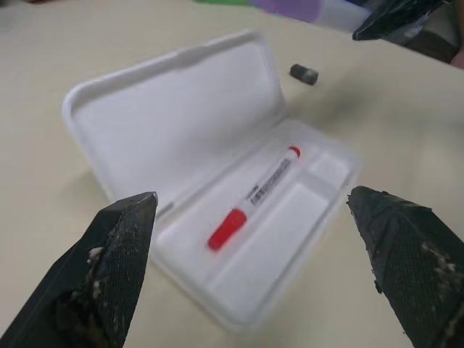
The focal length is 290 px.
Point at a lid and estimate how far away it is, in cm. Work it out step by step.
Location: (158, 126)
Edge pixels: (157, 58), (200, 185)
Apparent size = sqrt((200 - 157)**2 + (185 - 58)**2) = 134 px
Real size ~ 9.2 cm
Depth = focal length * real size / apparent size = 290 * 9.2 / 134 = 19.9 cm
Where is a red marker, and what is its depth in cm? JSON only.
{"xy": [247, 206], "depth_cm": 20.6}
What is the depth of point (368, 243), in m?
0.09
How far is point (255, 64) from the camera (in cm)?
26.2
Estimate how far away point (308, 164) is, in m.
0.26
